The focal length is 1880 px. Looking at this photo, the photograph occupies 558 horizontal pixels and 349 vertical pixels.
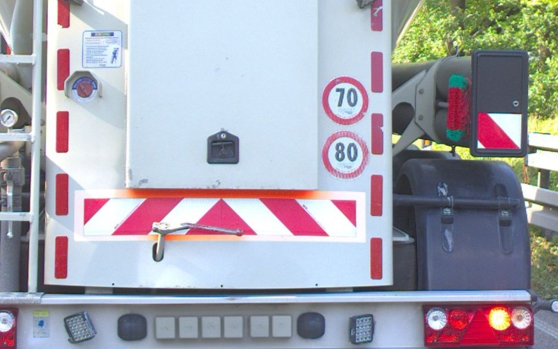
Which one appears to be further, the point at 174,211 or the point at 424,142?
the point at 424,142

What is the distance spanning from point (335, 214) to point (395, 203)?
240 millimetres

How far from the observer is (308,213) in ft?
23.5

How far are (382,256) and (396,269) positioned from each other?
92mm

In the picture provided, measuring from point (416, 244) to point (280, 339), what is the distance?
3.36 ft

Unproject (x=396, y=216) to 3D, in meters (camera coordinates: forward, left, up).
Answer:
(7.27, -0.45, -0.16)

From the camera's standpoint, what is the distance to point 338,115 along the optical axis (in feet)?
23.9

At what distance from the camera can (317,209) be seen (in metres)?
7.19

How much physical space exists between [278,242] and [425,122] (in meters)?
2.03

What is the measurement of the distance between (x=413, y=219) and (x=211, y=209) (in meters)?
1.47

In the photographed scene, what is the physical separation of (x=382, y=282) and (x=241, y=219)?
0.63 metres

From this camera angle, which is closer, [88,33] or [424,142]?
[88,33]

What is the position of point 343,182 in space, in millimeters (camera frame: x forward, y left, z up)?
(7224, -247, -31)

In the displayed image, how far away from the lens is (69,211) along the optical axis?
7221 millimetres

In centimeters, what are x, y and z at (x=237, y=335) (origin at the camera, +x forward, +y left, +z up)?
(717, 16, -61)

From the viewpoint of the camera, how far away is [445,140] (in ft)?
27.7

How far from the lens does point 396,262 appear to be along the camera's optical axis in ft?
23.8

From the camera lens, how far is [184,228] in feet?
23.3

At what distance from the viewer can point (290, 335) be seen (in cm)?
717

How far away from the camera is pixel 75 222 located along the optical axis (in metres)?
7.19

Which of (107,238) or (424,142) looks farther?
(424,142)
